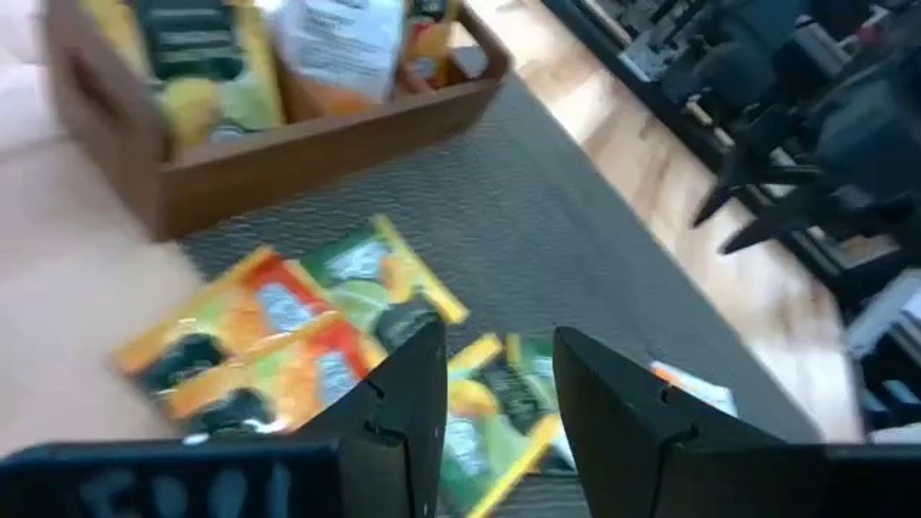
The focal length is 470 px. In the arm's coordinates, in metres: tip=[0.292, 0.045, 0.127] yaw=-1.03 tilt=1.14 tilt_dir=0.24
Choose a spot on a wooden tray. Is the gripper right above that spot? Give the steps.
Wooden tray: pixel (225, 179)
Going straight down, the gripper lands at: (327, 474)
Error right in the picture ≈ -0.077 m
Error up in the picture ≈ 0.097 m
Picture right, in the arm's axes = (cos(yaw), sin(yaw)) = (cos(-1.03), sin(-1.03)) = (0.515, -0.857)
Picture up, in the arm's axes = (-sin(yaw), cos(yaw)) = (0.857, 0.515)
Move = error right × picture right + error up × picture up = -0.077 × (0.515, -0.857) + 0.097 × (0.857, 0.515) = (0.043, 0.116) m
Goal = tip + move = (0.292, 0.045) + (0.043, 0.116) = (0.335, 0.161) m
Distance to move = √(0.043² + 0.116²) = 0.124 m
Lined up (within 0.02 m)? 0.124 ≥ 0.02, so no
